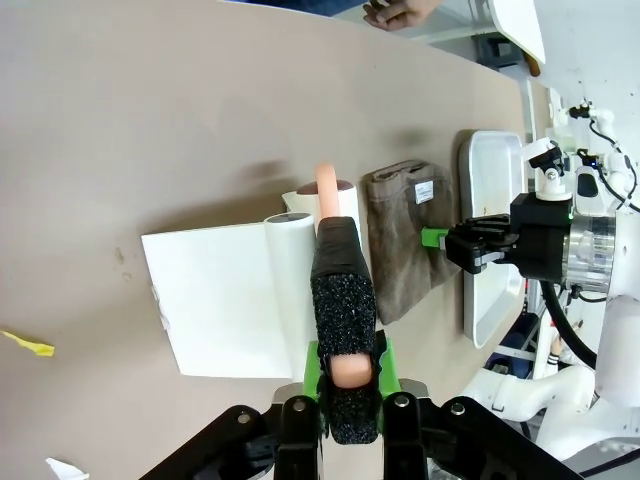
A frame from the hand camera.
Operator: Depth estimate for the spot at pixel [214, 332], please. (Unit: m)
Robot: 0.218
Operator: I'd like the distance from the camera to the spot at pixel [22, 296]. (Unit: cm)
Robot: 15.5
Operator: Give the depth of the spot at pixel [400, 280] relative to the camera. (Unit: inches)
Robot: 14.7
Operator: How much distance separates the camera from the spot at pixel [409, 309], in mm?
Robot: 403
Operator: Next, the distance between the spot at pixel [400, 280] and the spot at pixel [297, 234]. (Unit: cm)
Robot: 22.1
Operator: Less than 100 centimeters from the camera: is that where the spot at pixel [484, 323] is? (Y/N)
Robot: Y
